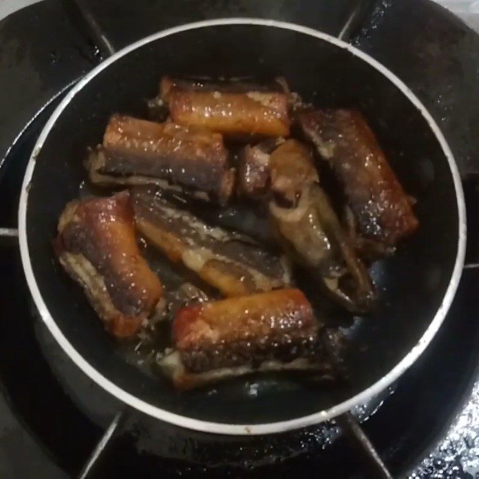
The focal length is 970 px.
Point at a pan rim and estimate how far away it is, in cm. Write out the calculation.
Pixel: (245, 427)
Edges: (24, 269), (464, 236)
Size in pixels = sqrt((464 - 24)**2 + (269 - 236)**2) = 441 px
Actual size ~ 20.8 cm
Distance from the camera = focal length * actual size / size in pixels = 970 * 20.8 / 441 = 45.8 cm
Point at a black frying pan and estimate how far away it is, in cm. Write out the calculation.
Pixel: (321, 85)
Edges: (28, 166), (459, 267)
Size in pixels = sqrt((459 - 28)**2 + (267 - 166)**2) = 443 px
Actual size ~ 22.9 cm
Distance from the camera = focal length * actual size / size in pixels = 970 * 22.9 / 443 = 50.1 cm
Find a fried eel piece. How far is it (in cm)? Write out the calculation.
Pixel: (314, 228)
Edges: (275, 150), (358, 312)
Size in pixels = sqrt((358 - 275)**2 + (312 - 150)**2) = 182 px
Actual size ~ 9.3 cm
Distance from the camera = focal length * actual size / size in pixels = 970 * 9.3 / 182 = 49.6 cm
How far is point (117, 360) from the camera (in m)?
0.491
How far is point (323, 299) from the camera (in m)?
0.509
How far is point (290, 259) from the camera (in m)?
0.507
